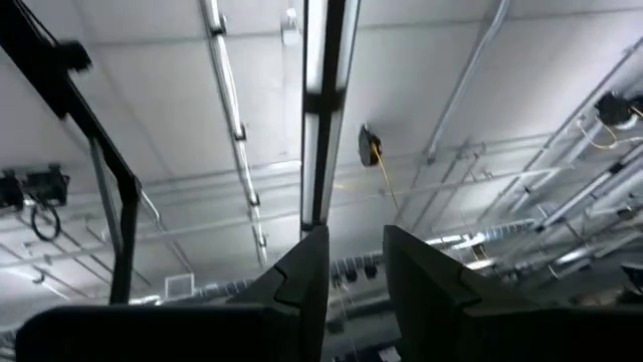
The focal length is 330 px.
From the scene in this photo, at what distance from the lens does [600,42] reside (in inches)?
44.06

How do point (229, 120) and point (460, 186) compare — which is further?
point (460, 186)

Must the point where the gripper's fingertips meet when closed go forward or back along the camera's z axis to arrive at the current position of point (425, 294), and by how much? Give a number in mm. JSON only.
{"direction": "back", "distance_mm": 38}

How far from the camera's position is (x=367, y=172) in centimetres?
140.4

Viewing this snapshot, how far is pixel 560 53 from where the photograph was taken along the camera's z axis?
112.1cm

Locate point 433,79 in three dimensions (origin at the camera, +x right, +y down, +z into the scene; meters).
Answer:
(0.364, -0.343, 1.075)

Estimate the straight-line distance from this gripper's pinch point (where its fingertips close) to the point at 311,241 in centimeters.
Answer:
2.4

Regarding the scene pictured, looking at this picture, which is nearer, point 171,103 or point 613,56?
point 171,103

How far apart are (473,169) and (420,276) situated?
1.71m

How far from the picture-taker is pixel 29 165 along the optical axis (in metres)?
0.97

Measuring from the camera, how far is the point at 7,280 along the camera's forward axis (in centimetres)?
145.9

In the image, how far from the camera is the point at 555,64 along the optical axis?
1.16m

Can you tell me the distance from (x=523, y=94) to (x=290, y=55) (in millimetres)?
943

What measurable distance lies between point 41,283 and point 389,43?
1.87m

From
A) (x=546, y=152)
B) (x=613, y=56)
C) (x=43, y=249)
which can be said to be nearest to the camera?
(x=613, y=56)

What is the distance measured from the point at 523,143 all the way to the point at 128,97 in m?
1.62

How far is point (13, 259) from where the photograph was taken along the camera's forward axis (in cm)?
135.9

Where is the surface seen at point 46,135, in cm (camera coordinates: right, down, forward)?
(-78.7, -13.5, 90.4)

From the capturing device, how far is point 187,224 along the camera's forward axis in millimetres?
1409

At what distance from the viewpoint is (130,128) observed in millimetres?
934

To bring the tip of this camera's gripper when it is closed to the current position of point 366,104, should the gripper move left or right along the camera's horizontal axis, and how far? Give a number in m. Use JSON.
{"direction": "right", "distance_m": 0.129}

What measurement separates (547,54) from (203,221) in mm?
1474

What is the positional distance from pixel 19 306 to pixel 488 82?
2.44m

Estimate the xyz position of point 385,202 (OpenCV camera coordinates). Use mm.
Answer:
(318, 103, 1695)

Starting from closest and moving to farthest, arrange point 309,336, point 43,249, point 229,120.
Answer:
point 309,336, point 229,120, point 43,249

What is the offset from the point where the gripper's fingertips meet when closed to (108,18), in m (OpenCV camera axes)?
(-0.485, -0.378, 0.591)

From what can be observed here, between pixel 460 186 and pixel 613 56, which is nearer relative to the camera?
pixel 613 56
